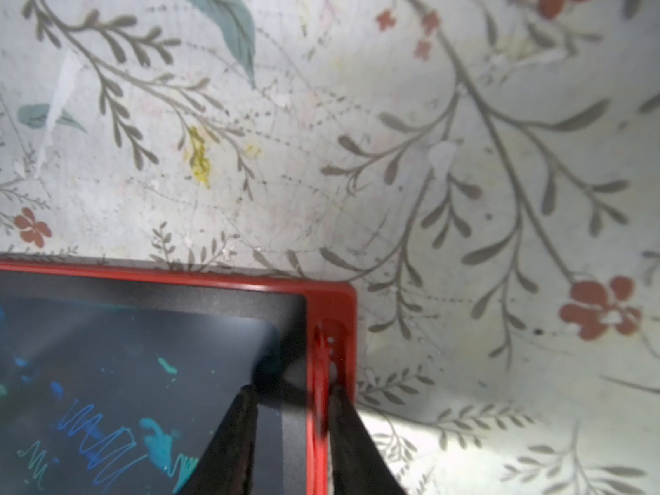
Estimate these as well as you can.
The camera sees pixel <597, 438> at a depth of 10 cm.
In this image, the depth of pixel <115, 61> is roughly 7 cm.
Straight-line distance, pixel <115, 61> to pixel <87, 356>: 10 cm.
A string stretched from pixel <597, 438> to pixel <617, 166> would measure 8 cm.
